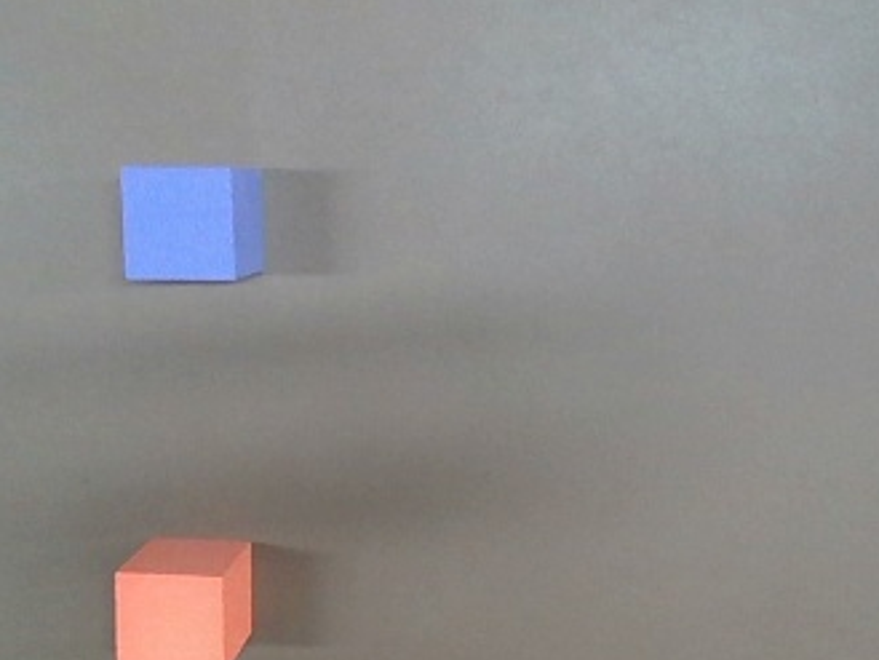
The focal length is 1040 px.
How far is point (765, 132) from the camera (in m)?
0.593
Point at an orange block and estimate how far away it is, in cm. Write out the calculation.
Pixel: (183, 589)
Opposite edges: (116, 606), (249, 606)
Span in the image = 249 − 116 = 133 px
Actual span ≈ 7.7 cm
Depth = focal length × actual span ÷ span in the image = 1040 × 7.7 ÷ 133 = 60.2 cm
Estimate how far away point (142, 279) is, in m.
0.555
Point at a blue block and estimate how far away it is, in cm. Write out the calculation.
Pixel: (191, 215)
Opposite edges: (124, 224), (263, 224)
Span in the image = 263 − 124 = 139 px
Actual span ≈ 7.5 cm
Depth = focal length × actual span ÷ span in the image = 1040 × 7.5 ÷ 139 = 56.1 cm
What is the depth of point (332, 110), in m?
0.596
